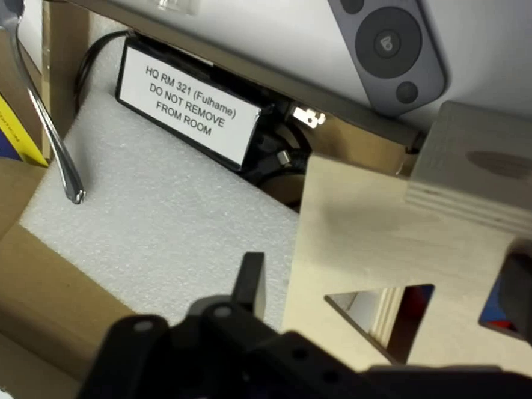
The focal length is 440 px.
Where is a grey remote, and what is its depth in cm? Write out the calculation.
Pixel: (383, 27)
Opposite edges: (353, 62), (429, 31)
Span in the image = √((429 - 353)² + (62 - 31)²) = 82 px
Real span ≈ 4.6 cm
Depth = focal length × real span / span in the image = 440 × 4.6 / 82 = 24.7 cm
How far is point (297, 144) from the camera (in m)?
0.297
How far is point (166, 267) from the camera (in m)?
0.298
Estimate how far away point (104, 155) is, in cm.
31.3
